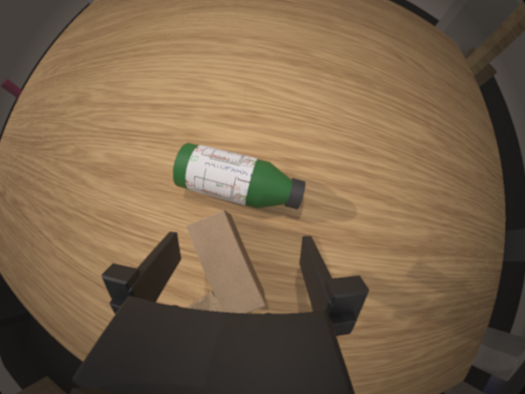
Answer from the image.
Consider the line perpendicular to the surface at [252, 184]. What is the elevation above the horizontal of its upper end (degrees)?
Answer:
73
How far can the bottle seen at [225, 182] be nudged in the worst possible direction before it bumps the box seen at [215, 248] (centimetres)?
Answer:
1.1
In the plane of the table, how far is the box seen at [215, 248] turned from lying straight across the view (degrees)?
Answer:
67
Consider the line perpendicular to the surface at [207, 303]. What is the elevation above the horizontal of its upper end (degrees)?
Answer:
90
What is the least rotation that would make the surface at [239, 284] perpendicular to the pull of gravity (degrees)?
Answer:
0
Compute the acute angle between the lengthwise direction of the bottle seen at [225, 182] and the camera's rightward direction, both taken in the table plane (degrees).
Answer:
15
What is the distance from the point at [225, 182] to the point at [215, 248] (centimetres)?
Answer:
5.9
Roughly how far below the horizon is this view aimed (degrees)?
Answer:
80
